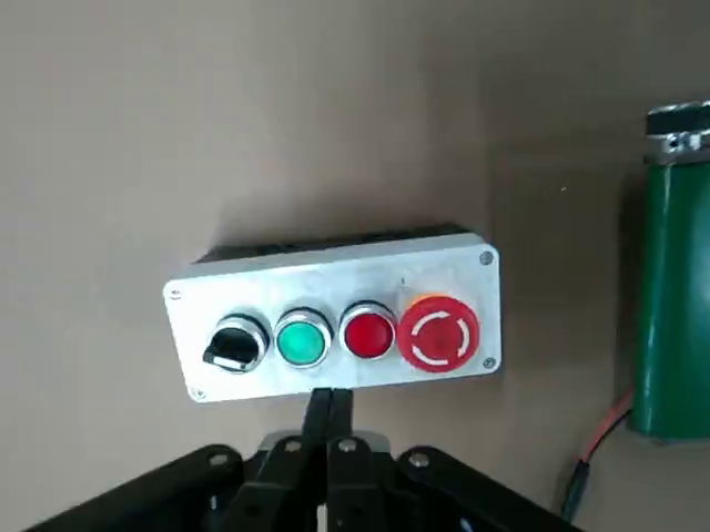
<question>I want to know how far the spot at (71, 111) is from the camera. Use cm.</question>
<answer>25.6 cm, roughly.</answer>
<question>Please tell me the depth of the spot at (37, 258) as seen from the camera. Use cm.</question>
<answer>I'd estimate 28.1 cm.</answer>
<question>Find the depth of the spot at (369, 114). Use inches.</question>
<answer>Somewhere near 10.1 in.</answer>
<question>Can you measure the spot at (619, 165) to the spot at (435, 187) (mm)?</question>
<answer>approx 114 mm</answer>
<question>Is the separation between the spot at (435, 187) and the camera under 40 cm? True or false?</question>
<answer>True</answer>
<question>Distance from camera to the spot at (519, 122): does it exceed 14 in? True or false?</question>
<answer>False</answer>
